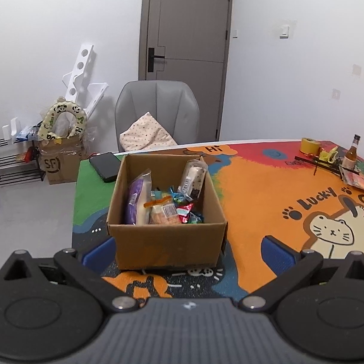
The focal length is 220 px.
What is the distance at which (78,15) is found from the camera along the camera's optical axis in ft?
4.491

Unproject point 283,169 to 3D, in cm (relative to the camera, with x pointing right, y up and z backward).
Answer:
(31.5, 4.1, -64.7)

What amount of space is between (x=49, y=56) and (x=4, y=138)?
86.5 cm

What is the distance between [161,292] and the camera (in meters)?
0.289

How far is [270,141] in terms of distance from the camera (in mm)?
860

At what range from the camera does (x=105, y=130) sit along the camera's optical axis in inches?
79.91

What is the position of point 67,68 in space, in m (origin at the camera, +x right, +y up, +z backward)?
(-1.016, 1.001, -1.600)

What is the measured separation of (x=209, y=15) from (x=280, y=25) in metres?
0.835

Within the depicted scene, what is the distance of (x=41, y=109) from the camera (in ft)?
5.528

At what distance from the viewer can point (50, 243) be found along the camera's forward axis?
4.058 feet

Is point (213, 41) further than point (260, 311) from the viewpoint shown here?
Yes

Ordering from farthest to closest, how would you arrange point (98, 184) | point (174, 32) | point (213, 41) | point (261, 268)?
point (213, 41) > point (174, 32) > point (98, 184) > point (261, 268)

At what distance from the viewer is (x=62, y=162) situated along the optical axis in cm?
169.6

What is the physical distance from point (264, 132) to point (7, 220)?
2180 millimetres

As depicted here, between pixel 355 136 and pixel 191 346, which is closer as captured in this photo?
pixel 191 346

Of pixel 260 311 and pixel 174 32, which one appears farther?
pixel 174 32

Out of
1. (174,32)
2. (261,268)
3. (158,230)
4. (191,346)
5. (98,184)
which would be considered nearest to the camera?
(191,346)

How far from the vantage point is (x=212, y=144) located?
0.779 metres

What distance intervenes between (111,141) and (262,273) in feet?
6.654

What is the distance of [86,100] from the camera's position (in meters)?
1.761

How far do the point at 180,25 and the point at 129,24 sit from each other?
0.472m

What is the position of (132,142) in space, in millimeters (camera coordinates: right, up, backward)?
(-261, 212, -1143)

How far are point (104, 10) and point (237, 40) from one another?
1.255 metres
